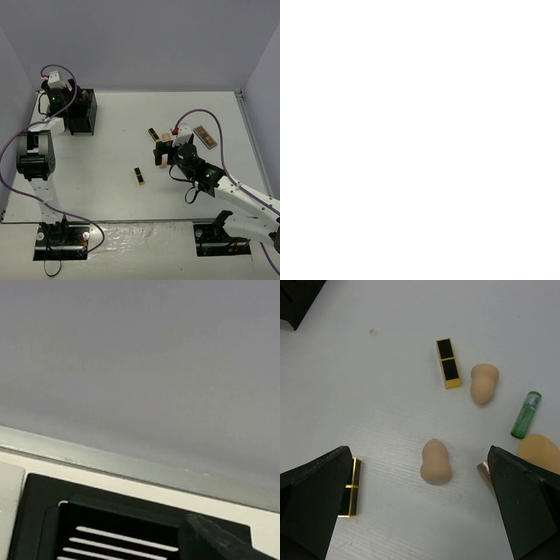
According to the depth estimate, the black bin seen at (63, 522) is 19 cm from the camera.
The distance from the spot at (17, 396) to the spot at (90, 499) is 18 cm.
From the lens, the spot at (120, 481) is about 36 cm away.
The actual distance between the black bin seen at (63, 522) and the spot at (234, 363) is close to 18 cm.
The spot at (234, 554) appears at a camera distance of 11 cm.
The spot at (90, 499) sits 19 cm from the camera.
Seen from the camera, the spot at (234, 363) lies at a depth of 32 cm.
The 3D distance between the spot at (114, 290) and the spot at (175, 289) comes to 4 cm.
